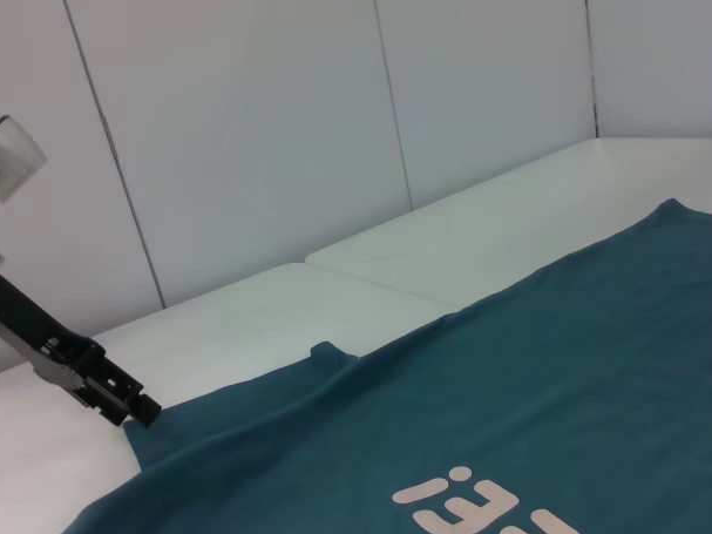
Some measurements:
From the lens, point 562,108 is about 45.6 in away.
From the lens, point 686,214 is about 30.6 in away.
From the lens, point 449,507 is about 15.8 in away.
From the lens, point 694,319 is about 21.9 in away.
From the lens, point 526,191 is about 39.9 in away.
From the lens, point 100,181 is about 31.8 in away.
